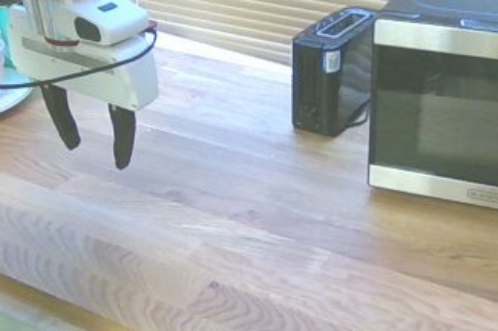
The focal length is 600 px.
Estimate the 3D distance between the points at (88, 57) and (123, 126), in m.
0.087
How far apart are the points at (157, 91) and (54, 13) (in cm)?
12.7
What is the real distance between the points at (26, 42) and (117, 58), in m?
0.149
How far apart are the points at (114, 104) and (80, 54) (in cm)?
6.4
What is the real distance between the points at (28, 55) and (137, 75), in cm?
16.1
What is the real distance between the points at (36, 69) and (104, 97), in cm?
10.5
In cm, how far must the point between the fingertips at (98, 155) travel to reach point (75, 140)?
4.2
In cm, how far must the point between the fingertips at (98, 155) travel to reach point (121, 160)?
5.2
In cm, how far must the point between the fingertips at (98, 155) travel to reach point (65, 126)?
5.3
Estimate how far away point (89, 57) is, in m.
0.655
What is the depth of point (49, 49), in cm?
67.9
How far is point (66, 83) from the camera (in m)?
0.688
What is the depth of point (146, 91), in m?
0.652
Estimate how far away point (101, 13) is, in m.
0.620
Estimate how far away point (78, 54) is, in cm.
66.0
